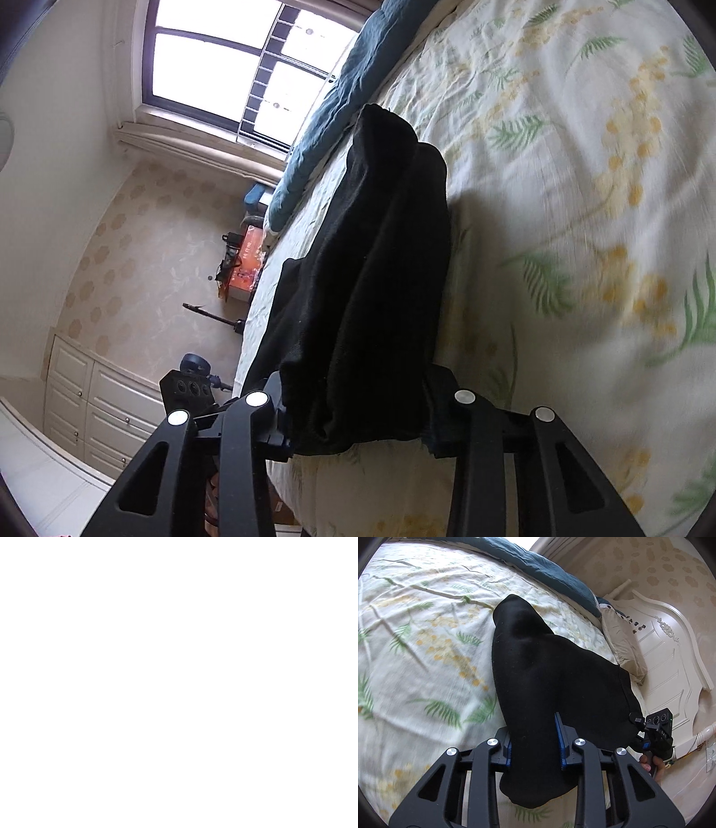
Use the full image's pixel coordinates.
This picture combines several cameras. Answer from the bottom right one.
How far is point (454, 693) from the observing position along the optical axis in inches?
4.74

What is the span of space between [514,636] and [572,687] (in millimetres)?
92

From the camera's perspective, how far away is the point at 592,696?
17.9 centimetres

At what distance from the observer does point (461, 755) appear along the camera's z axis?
6.8cm

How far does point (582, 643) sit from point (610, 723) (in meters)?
0.324

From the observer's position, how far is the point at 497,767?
0.066 meters

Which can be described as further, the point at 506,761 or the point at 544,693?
the point at 544,693

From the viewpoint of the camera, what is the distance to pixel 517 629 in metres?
0.152

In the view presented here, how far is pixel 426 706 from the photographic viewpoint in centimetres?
9.5

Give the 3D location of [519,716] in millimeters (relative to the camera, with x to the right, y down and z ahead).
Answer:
(-13, 27, 102)

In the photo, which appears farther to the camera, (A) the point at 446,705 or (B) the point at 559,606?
(B) the point at 559,606

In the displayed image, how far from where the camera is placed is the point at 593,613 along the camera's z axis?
708mm

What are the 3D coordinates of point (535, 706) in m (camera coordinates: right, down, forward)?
(0.000, 0.020, 0.112)

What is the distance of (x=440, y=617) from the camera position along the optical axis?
14.3cm

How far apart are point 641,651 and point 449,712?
114.7 centimetres

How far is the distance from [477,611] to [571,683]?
19.0 cm

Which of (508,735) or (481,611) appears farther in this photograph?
(481,611)
